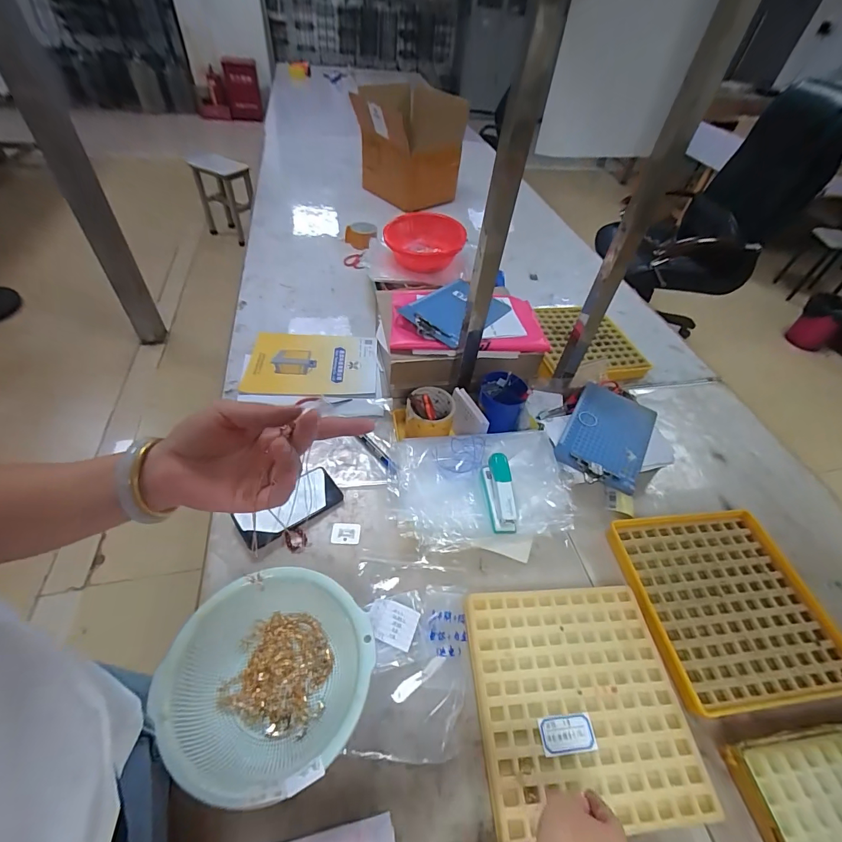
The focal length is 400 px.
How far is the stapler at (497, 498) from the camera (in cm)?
64.7
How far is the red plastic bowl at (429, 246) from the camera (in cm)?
107.9
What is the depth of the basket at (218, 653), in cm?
48.4
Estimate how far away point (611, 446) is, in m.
0.757
